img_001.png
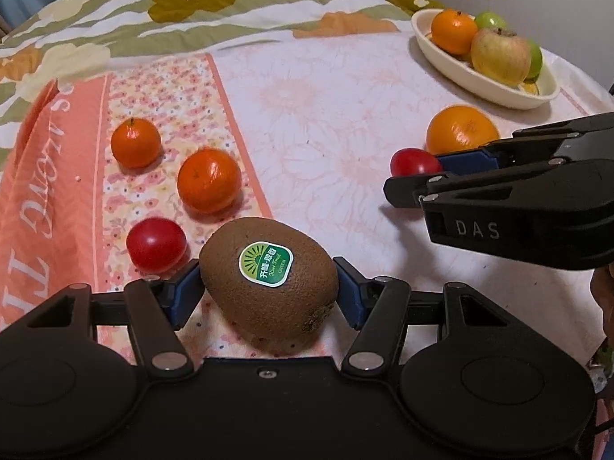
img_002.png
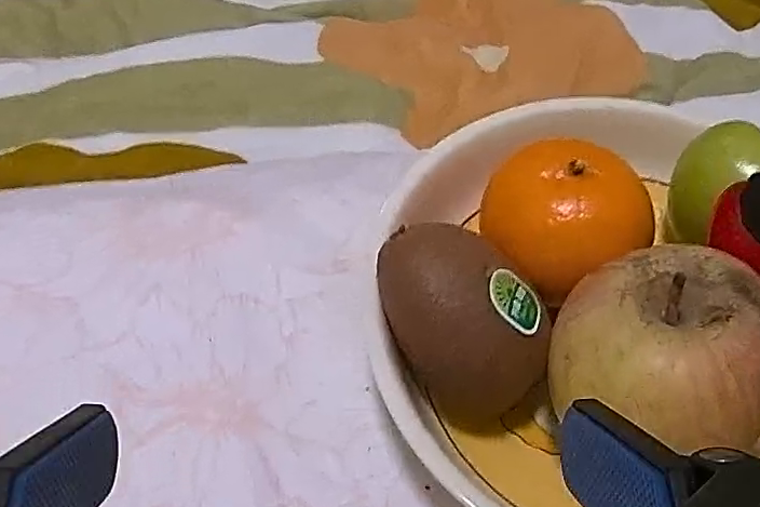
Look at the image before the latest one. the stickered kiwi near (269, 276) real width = 2.3 inches
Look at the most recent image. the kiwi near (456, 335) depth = 9.1 inches
